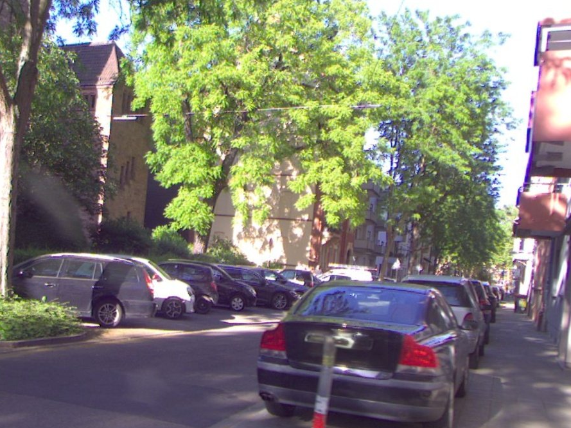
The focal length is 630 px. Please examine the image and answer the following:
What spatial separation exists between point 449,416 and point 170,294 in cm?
1191

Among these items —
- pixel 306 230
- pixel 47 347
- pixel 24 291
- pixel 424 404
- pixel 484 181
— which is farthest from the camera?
pixel 484 181

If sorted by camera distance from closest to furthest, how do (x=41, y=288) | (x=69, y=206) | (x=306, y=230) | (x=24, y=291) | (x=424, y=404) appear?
(x=424, y=404) → (x=24, y=291) → (x=41, y=288) → (x=69, y=206) → (x=306, y=230)

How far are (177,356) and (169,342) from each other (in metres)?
2.12

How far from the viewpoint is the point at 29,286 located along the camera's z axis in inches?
513

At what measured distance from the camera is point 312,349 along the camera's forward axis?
5685mm

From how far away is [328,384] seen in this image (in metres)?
3.77

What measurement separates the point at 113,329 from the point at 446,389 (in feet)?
30.6

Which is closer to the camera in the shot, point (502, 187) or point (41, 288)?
point (41, 288)

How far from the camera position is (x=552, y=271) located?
2288 cm

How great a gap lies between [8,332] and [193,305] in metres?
7.64

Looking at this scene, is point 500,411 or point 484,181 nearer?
point 500,411

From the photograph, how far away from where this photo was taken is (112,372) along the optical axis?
26.6 ft

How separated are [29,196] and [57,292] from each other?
40.4 ft

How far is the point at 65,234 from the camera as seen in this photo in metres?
23.4

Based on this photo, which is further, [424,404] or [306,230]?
[306,230]

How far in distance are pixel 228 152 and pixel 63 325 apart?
31.0m

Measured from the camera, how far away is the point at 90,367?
27.9ft

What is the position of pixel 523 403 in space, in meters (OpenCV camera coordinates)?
(2.95, 2.31, 8.28)

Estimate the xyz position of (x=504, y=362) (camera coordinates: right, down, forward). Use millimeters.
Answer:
(4183, 2802, 12807)

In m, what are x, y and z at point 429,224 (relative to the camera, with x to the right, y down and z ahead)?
(13.75, 1.15, 64.83)

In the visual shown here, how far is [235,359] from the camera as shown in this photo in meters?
10.6

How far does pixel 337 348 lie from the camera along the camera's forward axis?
564 centimetres
